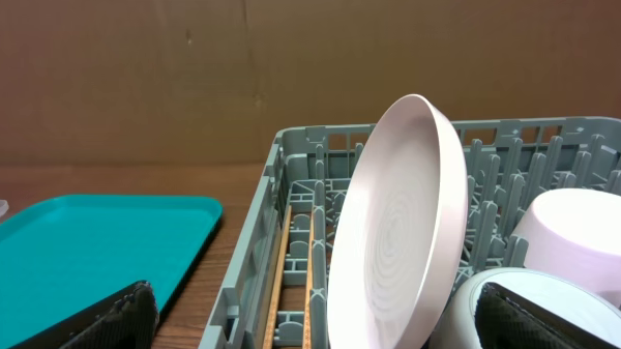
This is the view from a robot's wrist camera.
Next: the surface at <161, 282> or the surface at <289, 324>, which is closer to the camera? The surface at <289, 324>
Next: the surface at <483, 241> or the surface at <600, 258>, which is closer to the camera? The surface at <600, 258>
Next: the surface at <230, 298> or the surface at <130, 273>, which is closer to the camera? The surface at <230, 298>
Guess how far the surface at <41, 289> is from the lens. About 36.7 cm
